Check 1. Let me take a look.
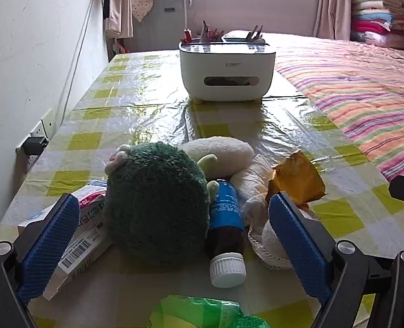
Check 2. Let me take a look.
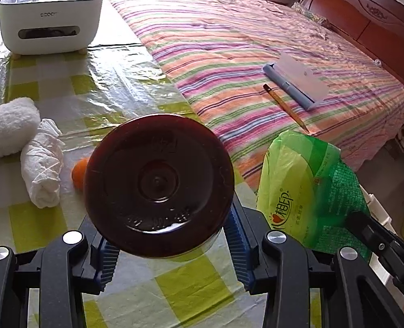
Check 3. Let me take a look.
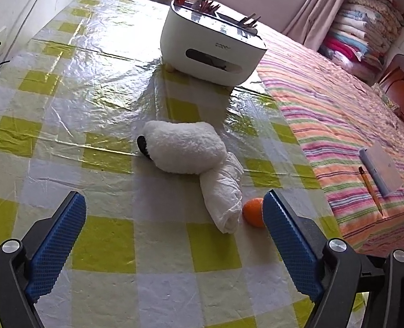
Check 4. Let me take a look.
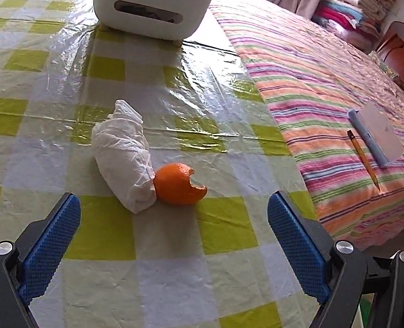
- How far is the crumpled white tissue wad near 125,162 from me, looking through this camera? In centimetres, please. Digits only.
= 19.4
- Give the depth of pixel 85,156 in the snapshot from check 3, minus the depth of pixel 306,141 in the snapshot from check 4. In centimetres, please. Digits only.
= -12.9
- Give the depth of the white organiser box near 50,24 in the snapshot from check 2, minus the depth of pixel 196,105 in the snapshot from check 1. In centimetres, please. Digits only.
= -20.6
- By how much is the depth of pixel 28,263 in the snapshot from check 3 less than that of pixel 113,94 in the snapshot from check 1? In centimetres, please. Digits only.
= 51.1
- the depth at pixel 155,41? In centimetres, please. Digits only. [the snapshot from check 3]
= 53.5
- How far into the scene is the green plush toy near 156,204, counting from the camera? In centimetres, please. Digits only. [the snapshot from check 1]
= 18.9
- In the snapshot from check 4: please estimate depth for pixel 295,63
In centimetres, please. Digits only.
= 60.0
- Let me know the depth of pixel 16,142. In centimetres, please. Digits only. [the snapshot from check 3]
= 22.1
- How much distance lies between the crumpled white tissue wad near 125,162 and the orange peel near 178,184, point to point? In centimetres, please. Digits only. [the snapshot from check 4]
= 4.6
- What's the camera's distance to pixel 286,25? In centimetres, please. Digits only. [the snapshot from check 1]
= 243.2
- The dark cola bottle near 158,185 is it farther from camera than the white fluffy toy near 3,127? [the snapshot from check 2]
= no
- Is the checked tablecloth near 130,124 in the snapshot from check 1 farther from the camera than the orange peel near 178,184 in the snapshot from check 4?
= yes
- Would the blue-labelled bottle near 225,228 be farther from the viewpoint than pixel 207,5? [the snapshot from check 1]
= no
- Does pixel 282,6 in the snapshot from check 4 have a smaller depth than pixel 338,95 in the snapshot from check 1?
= no
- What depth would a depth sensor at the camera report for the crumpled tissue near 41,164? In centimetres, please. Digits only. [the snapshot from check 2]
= 20.6
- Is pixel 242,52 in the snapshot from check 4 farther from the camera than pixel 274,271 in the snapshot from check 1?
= yes
